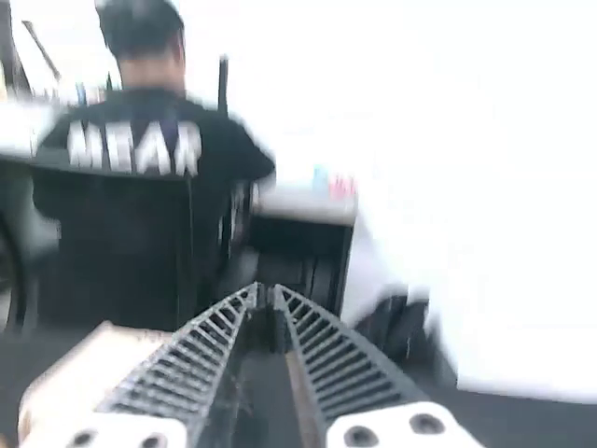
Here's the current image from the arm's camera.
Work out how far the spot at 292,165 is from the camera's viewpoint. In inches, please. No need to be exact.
About 74 in
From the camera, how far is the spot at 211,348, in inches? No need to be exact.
About 4 in
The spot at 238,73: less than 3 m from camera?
Yes
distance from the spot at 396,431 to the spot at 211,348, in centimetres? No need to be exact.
About 4 cm
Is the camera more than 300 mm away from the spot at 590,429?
Yes
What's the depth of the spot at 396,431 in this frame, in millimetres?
About 73 mm
